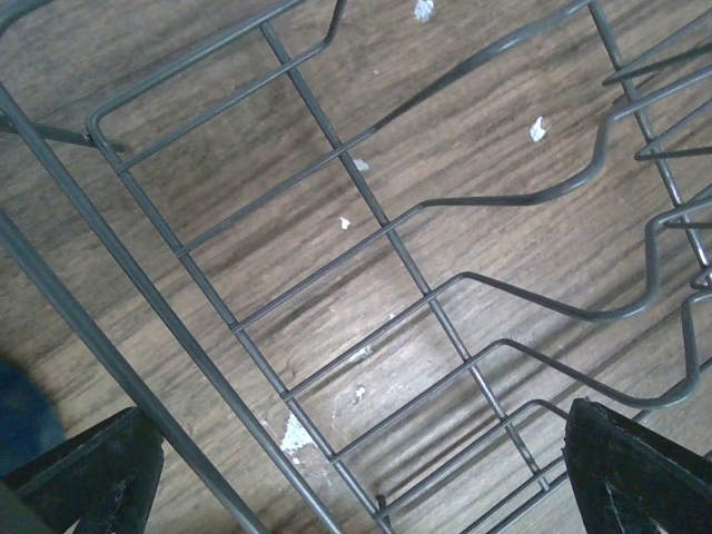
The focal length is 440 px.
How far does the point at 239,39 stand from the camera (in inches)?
6.00

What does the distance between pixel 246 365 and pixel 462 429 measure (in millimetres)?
99

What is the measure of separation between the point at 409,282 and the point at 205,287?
0.260 feet

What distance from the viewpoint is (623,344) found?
8.07 inches

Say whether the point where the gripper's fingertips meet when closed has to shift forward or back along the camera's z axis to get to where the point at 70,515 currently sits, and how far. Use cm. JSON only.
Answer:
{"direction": "back", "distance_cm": 2.9}

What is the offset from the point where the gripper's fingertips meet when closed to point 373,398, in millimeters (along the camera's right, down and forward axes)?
(5, 19, 88)

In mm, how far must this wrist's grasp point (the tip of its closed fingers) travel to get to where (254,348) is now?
74

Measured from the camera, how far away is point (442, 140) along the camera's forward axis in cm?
17.3

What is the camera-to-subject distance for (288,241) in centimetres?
16.6

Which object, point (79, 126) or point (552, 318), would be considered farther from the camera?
point (552, 318)

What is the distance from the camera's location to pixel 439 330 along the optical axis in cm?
18.5

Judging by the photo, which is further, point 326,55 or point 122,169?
point 326,55

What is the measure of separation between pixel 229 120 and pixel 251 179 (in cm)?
2.2

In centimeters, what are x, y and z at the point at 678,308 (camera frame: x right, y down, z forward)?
(15.4, 1.8, 20.9)

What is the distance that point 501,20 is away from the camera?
6.71 inches

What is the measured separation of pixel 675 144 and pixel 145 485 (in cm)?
23.7

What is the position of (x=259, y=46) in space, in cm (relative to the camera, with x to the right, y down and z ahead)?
(-3.6, -8.0, 15.4)

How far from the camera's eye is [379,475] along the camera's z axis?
189 mm

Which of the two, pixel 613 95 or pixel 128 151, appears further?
pixel 613 95

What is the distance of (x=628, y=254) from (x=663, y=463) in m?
0.159

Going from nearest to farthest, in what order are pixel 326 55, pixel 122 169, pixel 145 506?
pixel 145 506
pixel 122 169
pixel 326 55

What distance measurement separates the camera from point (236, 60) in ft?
0.502

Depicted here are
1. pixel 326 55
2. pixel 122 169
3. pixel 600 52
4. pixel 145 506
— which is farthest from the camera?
pixel 600 52

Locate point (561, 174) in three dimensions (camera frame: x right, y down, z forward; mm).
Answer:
(86, -41, 186)

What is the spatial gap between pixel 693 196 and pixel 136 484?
0.795ft

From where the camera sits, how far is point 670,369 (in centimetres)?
21.3

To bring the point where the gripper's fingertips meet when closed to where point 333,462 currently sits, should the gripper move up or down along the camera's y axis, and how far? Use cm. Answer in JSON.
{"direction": "down", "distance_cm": 4.2}
